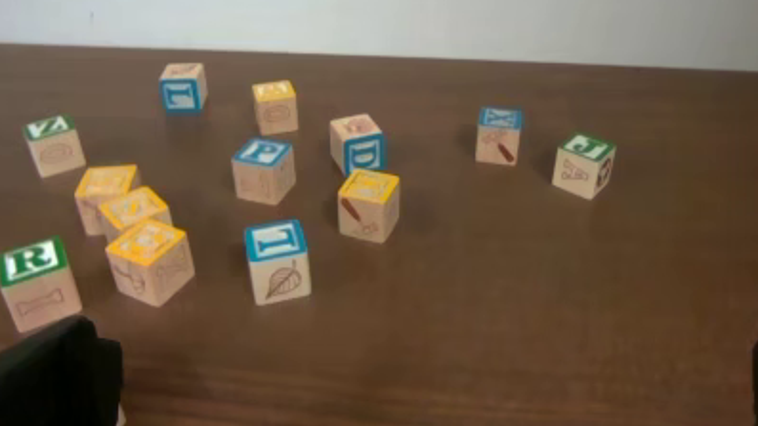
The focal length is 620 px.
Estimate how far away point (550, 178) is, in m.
0.444
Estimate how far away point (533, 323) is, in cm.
32.5
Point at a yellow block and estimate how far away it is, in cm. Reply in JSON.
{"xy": [369, 186], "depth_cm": 37.6}
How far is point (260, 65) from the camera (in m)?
0.608
